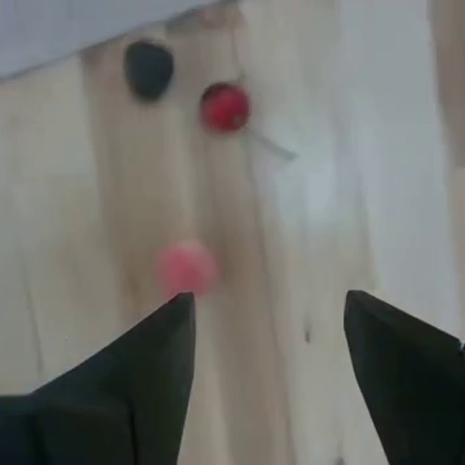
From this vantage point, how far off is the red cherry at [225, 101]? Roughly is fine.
Roughly 19 cm

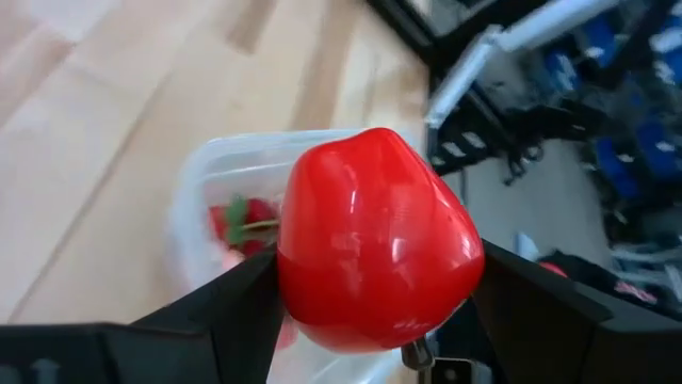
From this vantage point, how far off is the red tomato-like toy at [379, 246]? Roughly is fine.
Roughly 8 cm

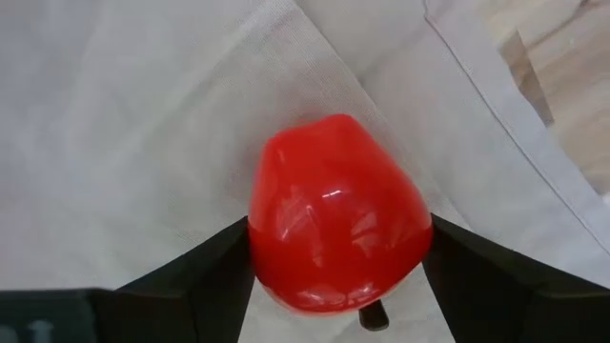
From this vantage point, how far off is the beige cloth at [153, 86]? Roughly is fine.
Roughly 11 cm

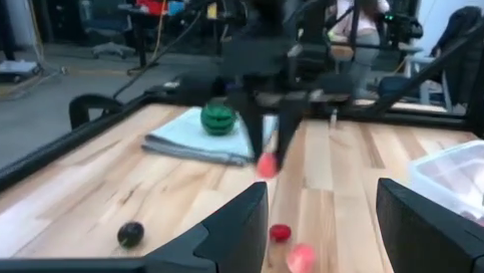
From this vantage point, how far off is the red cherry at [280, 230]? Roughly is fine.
Roughly 34 cm

